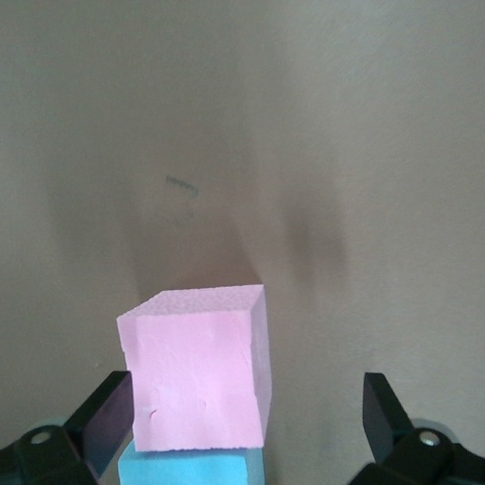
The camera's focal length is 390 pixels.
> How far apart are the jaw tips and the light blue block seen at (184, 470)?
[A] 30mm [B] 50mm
B
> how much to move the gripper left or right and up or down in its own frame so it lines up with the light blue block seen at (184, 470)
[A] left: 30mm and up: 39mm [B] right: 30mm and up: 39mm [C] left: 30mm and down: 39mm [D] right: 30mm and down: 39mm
C
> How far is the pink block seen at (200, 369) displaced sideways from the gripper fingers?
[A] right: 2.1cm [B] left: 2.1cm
B
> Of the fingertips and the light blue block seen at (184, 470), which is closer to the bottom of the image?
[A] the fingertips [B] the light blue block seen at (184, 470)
B
